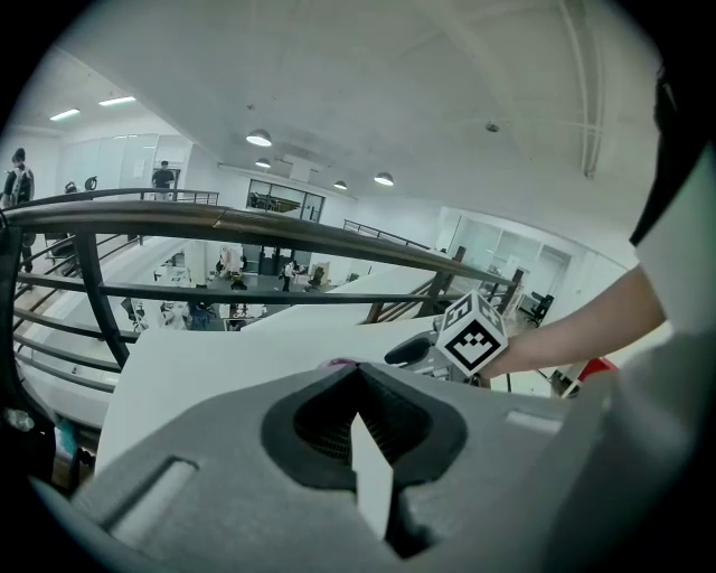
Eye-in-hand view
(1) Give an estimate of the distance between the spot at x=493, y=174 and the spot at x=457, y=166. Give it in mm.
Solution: My estimate is 997mm.
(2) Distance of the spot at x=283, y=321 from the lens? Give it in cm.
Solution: That's 224.1cm.
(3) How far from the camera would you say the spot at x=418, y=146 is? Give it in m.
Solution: It's roughly 3.455m from the lens.
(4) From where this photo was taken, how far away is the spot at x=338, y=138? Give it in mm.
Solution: Looks like 4002mm.
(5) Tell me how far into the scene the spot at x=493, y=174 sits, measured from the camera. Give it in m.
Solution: I'd say 2.933m.
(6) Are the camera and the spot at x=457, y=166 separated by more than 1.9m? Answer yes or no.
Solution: yes
